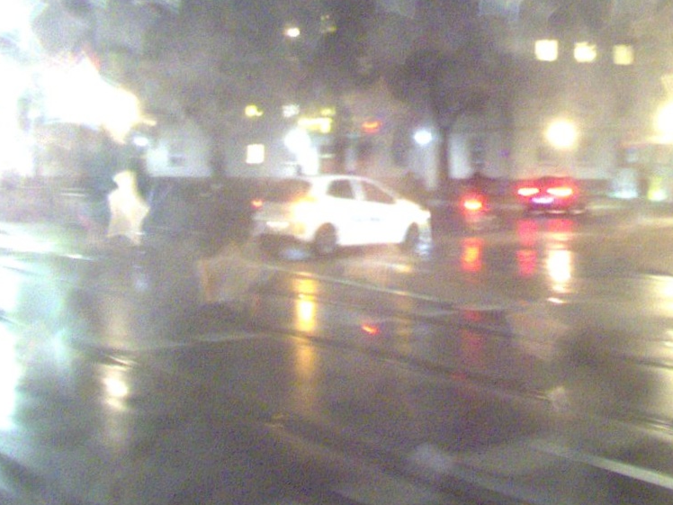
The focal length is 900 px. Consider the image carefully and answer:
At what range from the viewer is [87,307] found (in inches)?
1539

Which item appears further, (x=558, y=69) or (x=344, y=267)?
(x=558, y=69)

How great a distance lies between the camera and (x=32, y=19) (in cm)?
6826

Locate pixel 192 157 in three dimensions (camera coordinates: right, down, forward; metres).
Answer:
(-10.63, -6.96, 68.27)

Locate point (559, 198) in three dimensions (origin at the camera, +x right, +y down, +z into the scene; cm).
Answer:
(771, -178, 3027)

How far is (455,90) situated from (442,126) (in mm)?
5572

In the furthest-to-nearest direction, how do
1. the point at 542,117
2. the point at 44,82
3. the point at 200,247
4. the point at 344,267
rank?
the point at 44,82
the point at 542,117
the point at 200,247
the point at 344,267

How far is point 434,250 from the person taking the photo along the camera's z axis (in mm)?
17761

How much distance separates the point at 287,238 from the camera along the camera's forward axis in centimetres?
1563

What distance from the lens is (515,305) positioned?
32.2 feet

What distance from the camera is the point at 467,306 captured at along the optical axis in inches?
387

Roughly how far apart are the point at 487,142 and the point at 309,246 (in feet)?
132

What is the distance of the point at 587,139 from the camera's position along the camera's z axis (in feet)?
176

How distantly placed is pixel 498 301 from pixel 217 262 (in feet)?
21.4

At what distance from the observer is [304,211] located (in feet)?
51.6

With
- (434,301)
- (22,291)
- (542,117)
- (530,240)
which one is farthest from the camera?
(542,117)

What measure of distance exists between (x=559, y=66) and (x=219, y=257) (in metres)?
41.0

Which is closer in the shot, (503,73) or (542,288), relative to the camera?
(542,288)

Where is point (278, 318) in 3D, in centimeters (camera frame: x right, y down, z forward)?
(-96, 109, 1599)

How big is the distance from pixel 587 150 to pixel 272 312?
41.9 meters

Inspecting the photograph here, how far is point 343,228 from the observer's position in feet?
53.8

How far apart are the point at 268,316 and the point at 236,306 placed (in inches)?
23.2

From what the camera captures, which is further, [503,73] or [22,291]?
[503,73]
